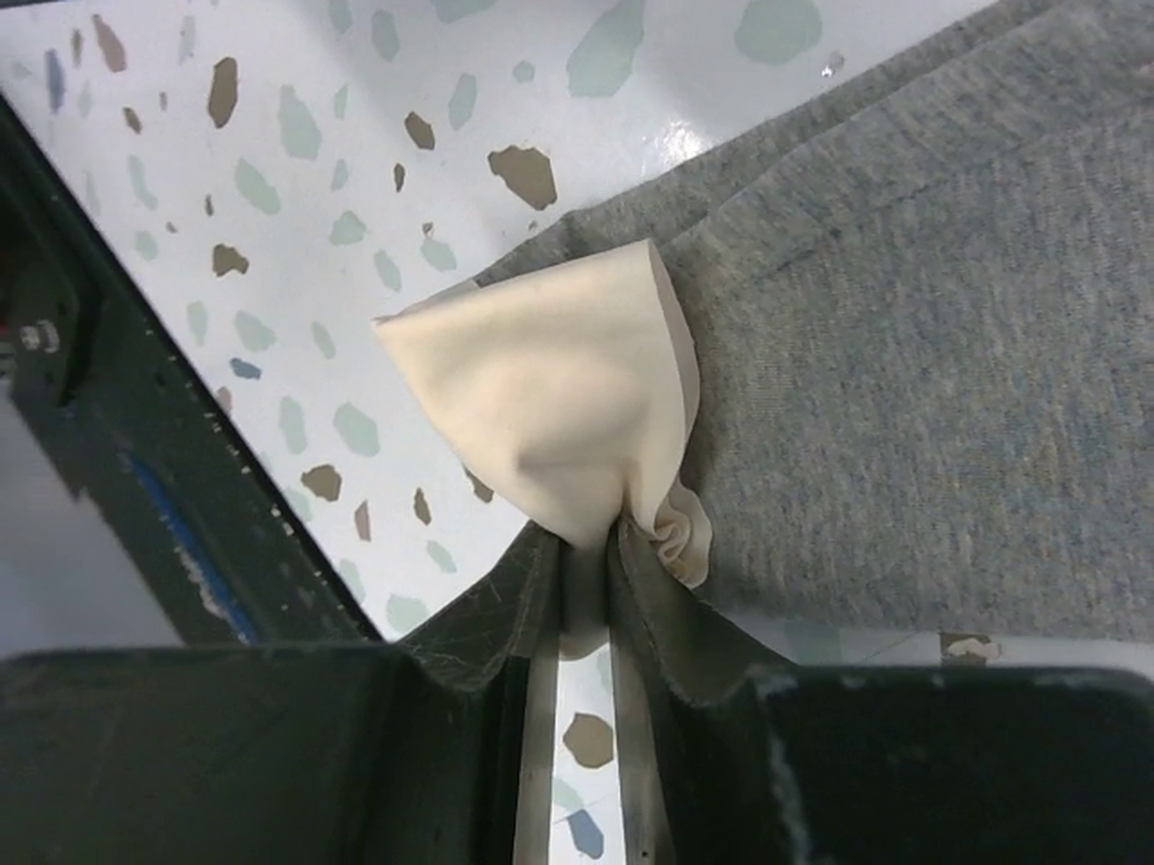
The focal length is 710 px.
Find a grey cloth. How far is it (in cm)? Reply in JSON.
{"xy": [911, 262], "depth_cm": 10.6}
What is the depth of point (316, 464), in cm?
21.9
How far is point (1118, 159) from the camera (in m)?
0.091
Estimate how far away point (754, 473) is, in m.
0.127
